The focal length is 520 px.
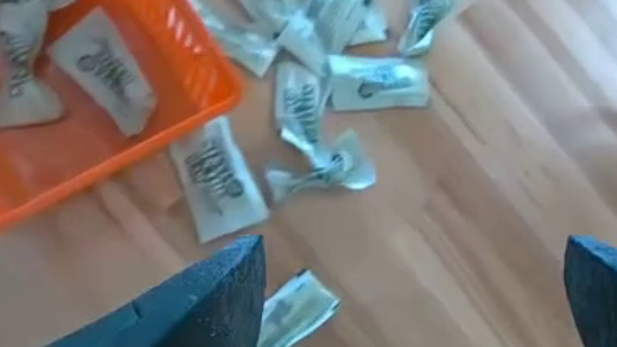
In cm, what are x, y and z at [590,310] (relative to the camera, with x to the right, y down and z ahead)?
(5.2, 2.5, 9.0)

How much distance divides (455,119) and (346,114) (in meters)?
0.071

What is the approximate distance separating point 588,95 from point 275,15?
222mm

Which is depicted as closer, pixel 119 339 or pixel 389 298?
pixel 119 339

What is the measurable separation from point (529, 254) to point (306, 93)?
0.166 meters

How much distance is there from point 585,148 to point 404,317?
17.3 centimetres

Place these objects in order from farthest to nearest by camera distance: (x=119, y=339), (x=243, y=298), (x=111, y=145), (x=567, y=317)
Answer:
(x=567, y=317) > (x=111, y=145) > (x=243, y=298) > (x=119, y=339)

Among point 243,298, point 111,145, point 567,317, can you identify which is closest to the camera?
point 243,298

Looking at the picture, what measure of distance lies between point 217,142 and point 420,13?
0.150m

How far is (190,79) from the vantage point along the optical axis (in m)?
0.271

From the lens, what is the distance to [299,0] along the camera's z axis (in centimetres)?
31.0

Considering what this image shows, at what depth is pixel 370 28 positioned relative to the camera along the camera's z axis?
313 millimetres

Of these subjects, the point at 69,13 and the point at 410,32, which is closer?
the point at 69,13

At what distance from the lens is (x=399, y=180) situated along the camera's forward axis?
29.8 centimetres

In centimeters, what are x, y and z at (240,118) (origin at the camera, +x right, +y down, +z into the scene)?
(-3.5, -3.0, 28.7)

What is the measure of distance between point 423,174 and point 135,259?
0.160m

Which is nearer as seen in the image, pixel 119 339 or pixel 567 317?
pixel 119 339

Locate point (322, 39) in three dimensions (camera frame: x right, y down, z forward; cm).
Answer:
(0.9, -7.8, 30.3)

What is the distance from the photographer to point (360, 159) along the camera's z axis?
0.969 ft

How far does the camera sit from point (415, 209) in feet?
0.972

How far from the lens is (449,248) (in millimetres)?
295

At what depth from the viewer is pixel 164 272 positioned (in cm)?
26.2

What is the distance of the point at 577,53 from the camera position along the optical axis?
1.144 feet
